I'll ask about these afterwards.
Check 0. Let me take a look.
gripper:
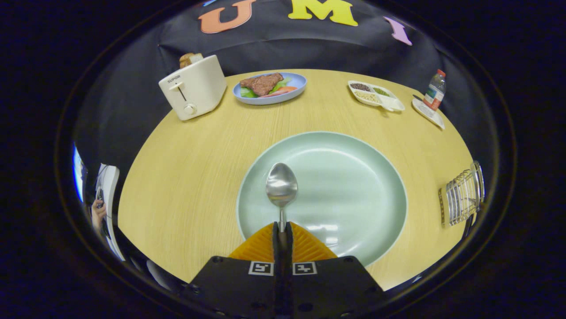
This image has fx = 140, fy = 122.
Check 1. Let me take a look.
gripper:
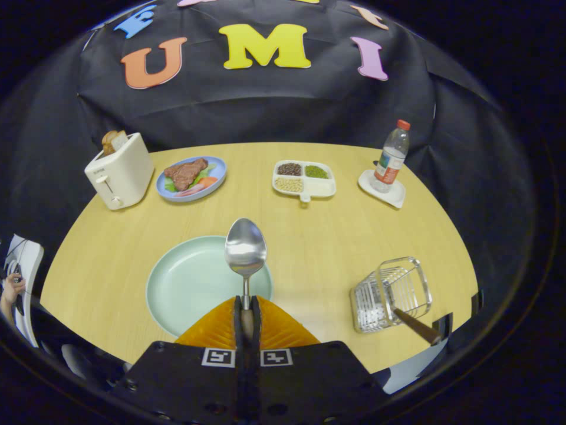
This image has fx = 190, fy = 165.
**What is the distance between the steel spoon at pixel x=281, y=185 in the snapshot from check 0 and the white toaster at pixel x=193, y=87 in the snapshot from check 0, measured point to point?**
Best guess: 304mm.

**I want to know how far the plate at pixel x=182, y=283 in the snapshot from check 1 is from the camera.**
About 259mm from the camera.

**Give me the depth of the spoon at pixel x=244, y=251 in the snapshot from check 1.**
About 154mm.

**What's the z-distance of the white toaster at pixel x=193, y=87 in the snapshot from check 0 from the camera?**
Depth: 216mm.

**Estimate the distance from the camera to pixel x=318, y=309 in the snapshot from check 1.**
254mm from the camera.

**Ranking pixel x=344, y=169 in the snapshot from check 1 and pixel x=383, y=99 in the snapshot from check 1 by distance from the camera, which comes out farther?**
Pixel x=383, y=99 in the snapshot from check 1 is further away.

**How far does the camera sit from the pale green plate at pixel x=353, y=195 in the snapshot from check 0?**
Looks like 165mm.

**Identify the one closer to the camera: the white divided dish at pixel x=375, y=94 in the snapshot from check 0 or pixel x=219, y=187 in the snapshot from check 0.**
Closer: pixel x=219, y=187 in the snapshot from check 0

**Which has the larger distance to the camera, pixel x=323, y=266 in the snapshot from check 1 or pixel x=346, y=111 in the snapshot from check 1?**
Pixel x=346, y=111 in the snapshot from check 1 sits farther back.

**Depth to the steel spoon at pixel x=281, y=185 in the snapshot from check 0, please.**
Its depth is about 161mm.

